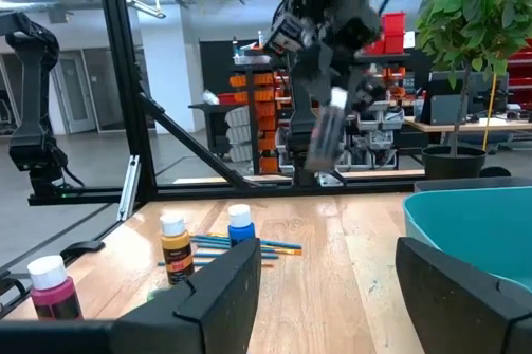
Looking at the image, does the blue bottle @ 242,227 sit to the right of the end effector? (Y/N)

N

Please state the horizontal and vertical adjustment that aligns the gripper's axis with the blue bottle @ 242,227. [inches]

Left 2.9 inches, then down 5.1 inches

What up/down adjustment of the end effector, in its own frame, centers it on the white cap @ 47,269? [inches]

Down 3.5 inches

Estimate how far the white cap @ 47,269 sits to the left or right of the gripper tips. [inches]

Left 7.8 inches

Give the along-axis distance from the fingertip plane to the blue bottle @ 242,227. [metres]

0.279 metres

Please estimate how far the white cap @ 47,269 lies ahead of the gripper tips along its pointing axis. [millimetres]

124 millimetres

